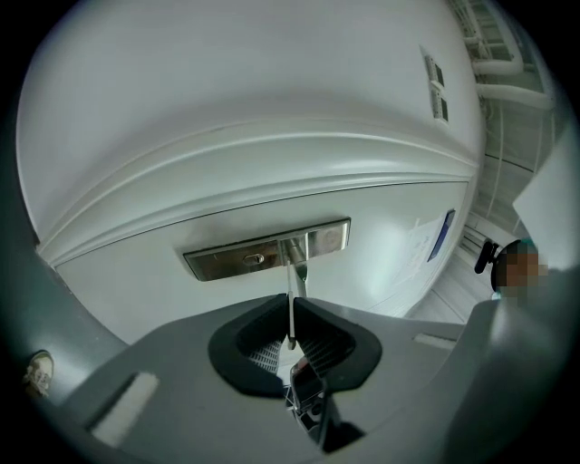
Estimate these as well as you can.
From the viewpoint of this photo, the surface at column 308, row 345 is 8.5 cm away.
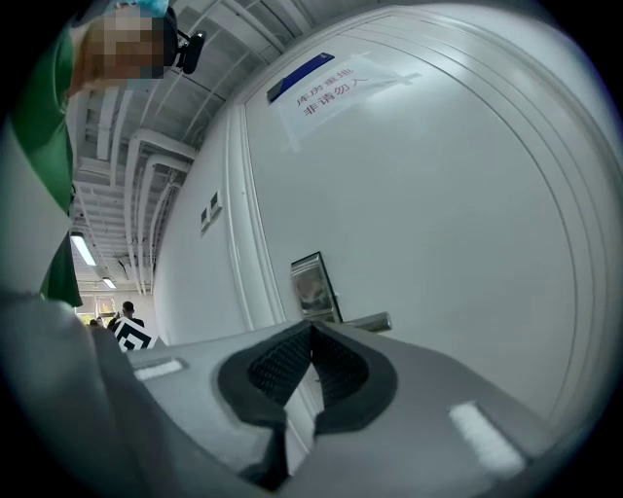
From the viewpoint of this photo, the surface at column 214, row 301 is 49.8 cm away.
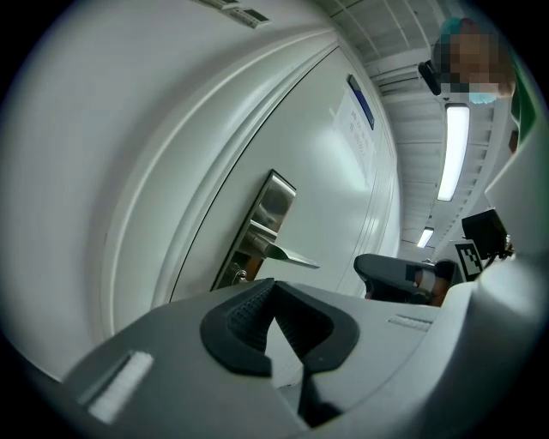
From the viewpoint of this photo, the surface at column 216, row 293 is 7.5 cm away.
